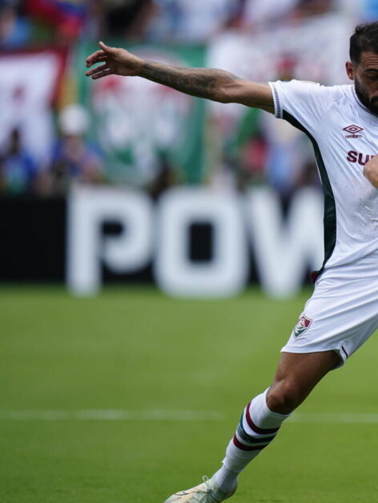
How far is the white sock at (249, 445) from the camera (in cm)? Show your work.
Endpoints: (267, 388), (223, 490)
Actual size ≈ 37.3 cm
Apparent size = √((267 - 223)² + (490 - 388)²) = 111 px
Focal length ≈ 9030 px
Distance from the camera = focal length · actual size / apparent size = 9030 · 37.3 / 111 = 3034.4 cm
